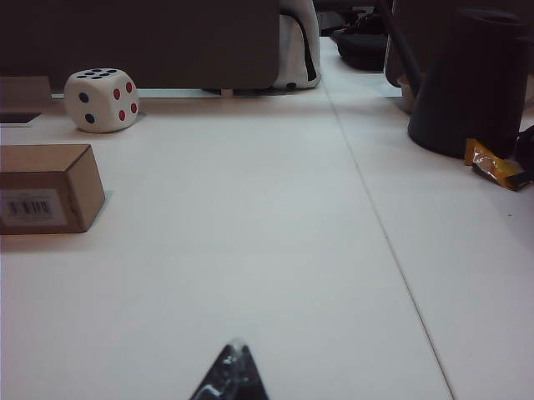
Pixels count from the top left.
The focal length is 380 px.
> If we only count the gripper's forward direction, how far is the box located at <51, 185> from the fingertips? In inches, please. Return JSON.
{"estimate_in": 9.2}
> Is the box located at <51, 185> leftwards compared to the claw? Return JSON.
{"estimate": true}
